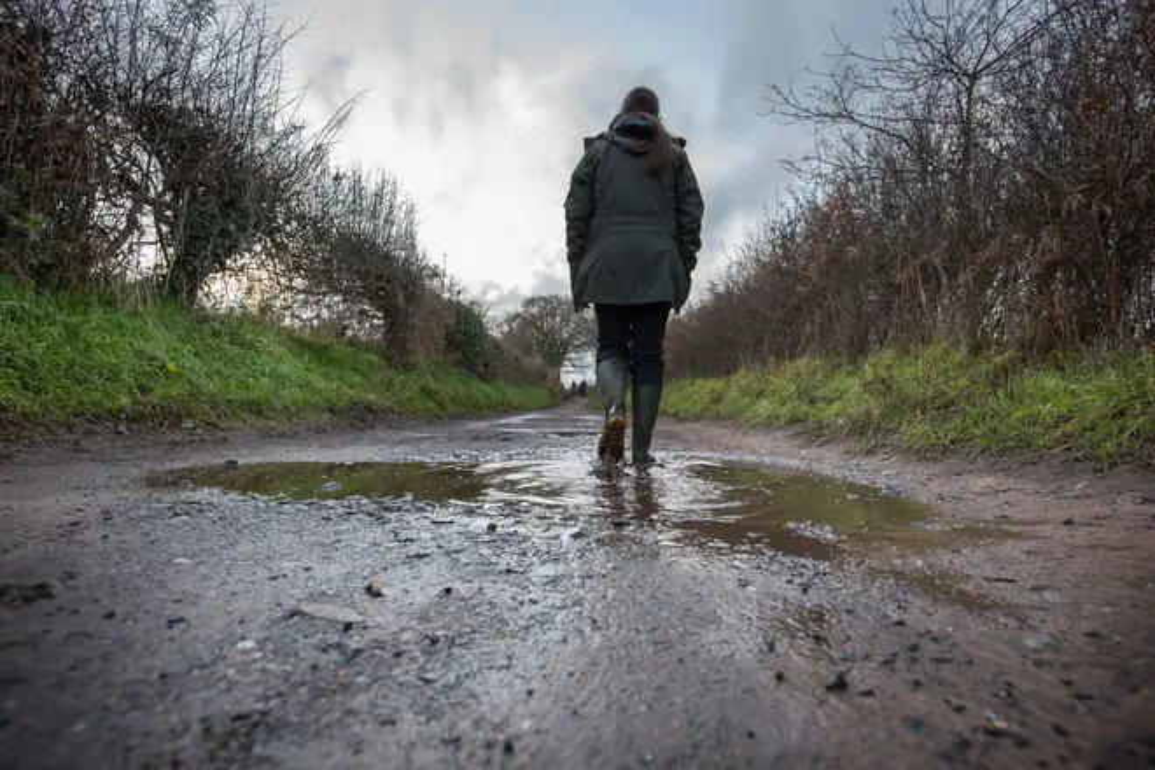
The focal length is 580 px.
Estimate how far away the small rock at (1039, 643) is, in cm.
106.1
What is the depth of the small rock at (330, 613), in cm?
116.4
